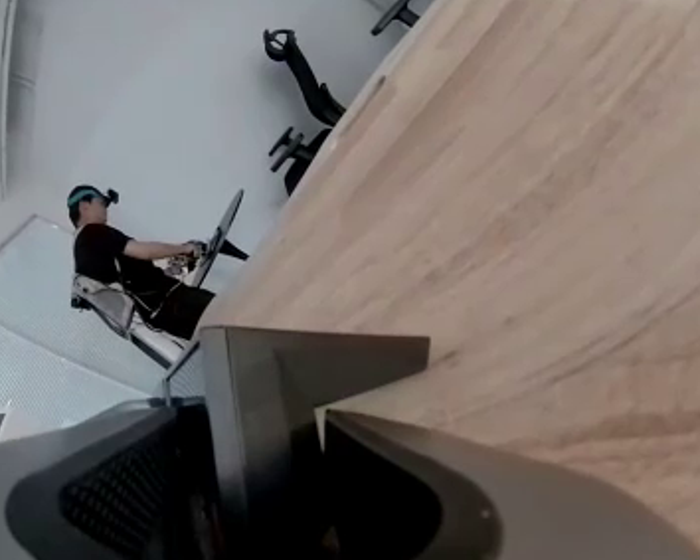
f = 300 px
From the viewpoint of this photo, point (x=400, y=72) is 12.8 inches away.
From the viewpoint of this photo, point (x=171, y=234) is 86.0 inches away.
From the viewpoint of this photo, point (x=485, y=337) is 5.0 inches away.
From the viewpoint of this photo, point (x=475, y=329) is 5.2 inches away.
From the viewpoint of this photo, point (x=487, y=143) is 6.7 inches away.
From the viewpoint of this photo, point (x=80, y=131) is 57.9 inches away.
